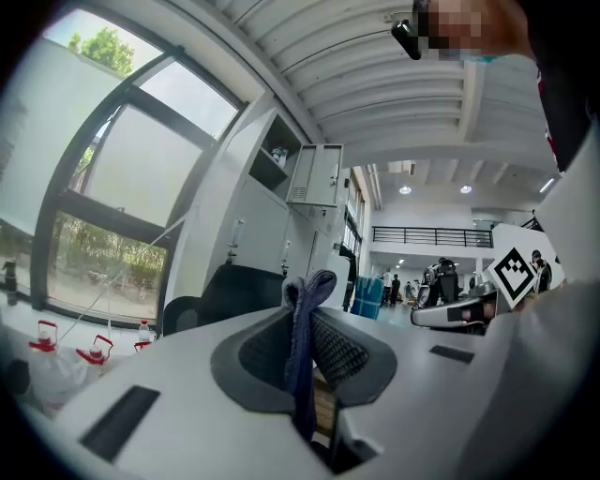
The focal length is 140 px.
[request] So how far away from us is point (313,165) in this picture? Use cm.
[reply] 74.8
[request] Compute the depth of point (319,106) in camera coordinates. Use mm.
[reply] 1369
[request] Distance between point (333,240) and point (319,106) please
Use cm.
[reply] 163.1
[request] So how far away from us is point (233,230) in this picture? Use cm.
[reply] 47.9
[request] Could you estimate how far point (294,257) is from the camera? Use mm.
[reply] 784
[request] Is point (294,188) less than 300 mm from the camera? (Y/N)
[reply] N
